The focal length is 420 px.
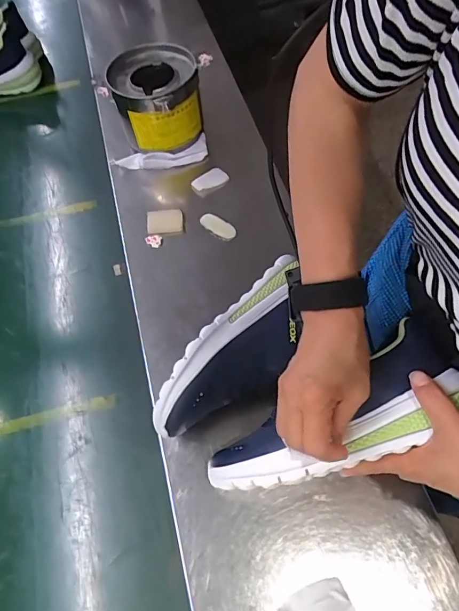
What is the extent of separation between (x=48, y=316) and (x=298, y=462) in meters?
0.423

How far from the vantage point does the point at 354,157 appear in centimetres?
32.0

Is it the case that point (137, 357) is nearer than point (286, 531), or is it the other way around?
point (286, 531)

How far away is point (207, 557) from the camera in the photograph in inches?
16.86

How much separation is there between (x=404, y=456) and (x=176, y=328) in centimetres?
31.7

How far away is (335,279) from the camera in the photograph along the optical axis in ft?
1.075

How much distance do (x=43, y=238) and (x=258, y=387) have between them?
0.445m

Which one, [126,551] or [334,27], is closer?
[334,27]

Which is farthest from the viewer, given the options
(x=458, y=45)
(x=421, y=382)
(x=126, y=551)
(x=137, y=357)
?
(x=137, y=357)

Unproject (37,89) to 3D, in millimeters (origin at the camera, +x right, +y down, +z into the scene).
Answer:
(-400, -451, 868)

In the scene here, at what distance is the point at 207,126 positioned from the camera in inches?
27.84

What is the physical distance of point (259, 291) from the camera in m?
0.478

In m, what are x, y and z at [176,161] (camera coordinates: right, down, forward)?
(-0.089, -0.241, 0.697)

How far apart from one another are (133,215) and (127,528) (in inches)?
17.39

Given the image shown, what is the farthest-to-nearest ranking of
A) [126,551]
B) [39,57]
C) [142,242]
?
[39,57], [142,242], [126,551]

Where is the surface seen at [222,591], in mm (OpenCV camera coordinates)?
(-7, 283, 413)

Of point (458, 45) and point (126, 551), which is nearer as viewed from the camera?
point (458, 45)

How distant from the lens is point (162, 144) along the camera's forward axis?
681 millimetres

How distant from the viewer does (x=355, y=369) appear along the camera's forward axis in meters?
0.313

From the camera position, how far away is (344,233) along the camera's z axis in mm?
331

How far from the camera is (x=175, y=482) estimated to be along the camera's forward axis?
1.526ft

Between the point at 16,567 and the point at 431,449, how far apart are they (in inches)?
17.60

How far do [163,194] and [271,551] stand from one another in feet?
1.789
